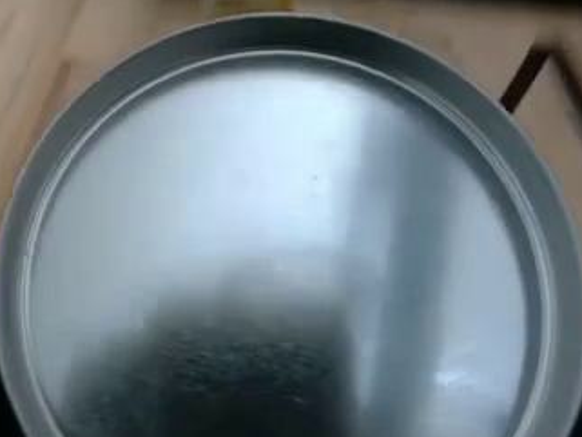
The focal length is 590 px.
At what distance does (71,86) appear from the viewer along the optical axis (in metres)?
0.459

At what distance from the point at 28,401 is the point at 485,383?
0.061 metres

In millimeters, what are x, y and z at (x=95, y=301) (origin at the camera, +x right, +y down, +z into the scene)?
(-28, 12, 81)

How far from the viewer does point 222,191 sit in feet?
0.296

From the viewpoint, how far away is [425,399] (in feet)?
0.273

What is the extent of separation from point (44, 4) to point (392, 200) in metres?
0.517

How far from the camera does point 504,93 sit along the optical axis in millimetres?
491

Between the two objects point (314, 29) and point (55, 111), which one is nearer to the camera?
point (314, 29)

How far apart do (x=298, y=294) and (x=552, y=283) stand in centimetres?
3.5

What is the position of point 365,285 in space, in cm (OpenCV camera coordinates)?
(1.1, 1.0, 8.9)

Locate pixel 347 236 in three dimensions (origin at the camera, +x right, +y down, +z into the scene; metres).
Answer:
(0.008, 0.003, 0.091)

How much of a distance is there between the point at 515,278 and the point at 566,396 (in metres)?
0.017

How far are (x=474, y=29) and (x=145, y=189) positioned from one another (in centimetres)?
50.1

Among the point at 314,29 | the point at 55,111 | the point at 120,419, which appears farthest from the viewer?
the point at 55,111

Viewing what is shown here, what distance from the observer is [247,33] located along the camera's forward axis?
0.096 meters

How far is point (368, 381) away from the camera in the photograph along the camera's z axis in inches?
3.32

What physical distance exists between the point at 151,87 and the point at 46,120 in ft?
1.275

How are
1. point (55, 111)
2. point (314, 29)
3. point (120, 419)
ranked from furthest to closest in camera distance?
point (55, 111) > point (314, 29) > point (120, 419)

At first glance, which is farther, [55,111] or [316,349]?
[55,111]

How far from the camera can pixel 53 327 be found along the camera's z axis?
0.080 m

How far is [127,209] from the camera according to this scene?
87 mm

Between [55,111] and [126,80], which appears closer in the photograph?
[126,80]

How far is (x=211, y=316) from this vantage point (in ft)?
0.277
